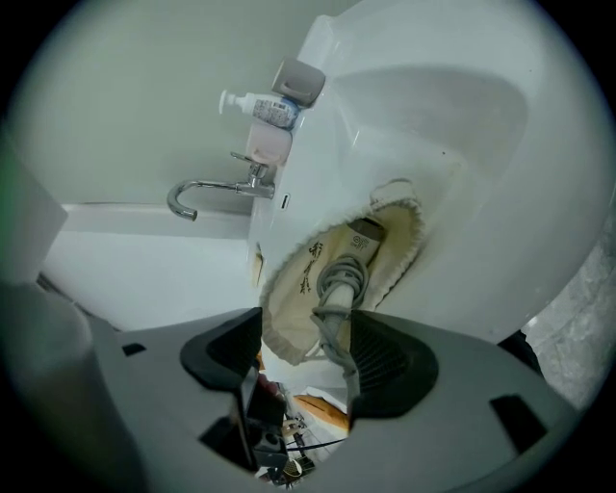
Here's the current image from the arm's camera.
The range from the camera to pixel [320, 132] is 0.27 m.
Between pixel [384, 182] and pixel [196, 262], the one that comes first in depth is pixel [384, 182].
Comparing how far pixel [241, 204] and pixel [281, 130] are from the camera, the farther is pixel [241, 204].
